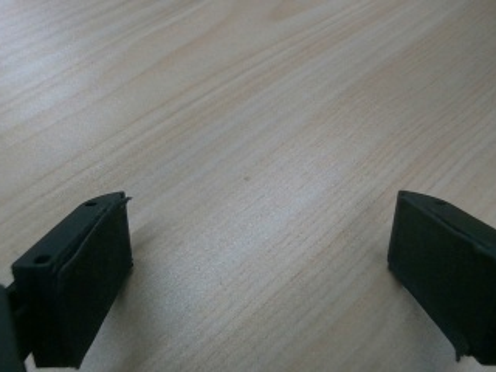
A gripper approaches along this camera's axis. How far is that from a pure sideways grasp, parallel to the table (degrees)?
61

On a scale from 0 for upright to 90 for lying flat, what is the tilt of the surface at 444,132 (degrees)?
90

